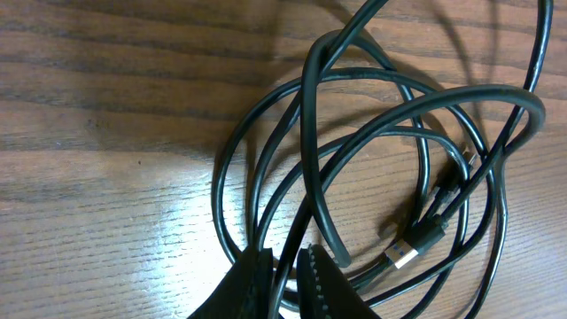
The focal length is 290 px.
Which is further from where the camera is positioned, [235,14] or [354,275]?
[354,275]

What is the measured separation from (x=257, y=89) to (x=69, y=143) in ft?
0.238

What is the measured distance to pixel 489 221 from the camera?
177 millimetres

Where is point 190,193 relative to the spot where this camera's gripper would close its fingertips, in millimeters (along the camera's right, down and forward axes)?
(-40, -19, 27)

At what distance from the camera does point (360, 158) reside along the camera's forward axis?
0.144m

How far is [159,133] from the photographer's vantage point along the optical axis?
0.367ft

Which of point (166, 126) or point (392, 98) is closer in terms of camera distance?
point (166, 126)

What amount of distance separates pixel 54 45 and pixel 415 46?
0.145 metres

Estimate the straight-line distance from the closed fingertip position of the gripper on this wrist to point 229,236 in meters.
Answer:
0.045

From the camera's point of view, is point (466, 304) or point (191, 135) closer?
point (191, 135)

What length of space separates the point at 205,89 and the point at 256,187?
46 millimetres

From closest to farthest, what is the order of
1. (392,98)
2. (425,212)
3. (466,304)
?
(392,98) → (425,212) → (466,304)

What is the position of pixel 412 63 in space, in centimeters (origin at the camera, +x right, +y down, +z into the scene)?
(6.1, -4.7, 13.8)

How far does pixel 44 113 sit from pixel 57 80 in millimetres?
13

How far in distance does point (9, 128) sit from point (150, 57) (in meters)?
0.053

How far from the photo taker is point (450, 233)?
0.182 m

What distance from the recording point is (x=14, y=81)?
94 mm

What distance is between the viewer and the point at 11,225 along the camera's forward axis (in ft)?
0.346

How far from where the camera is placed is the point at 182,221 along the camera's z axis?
125 millimetres

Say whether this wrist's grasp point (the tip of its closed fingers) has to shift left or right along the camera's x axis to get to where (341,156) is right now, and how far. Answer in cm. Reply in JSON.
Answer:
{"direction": "right", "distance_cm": 2.0}

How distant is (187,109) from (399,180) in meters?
0.113

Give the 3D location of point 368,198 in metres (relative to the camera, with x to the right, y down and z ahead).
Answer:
(0.044, 0.021, 0.153)

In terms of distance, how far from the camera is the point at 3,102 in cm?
9.4

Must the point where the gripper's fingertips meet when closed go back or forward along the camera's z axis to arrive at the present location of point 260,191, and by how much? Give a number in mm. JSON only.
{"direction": "forward", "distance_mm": 34}

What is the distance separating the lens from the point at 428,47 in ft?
0.452

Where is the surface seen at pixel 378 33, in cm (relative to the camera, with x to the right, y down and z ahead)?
(4.2, -5.7, 12.8)

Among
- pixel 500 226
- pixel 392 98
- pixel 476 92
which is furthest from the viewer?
pixel 500 226
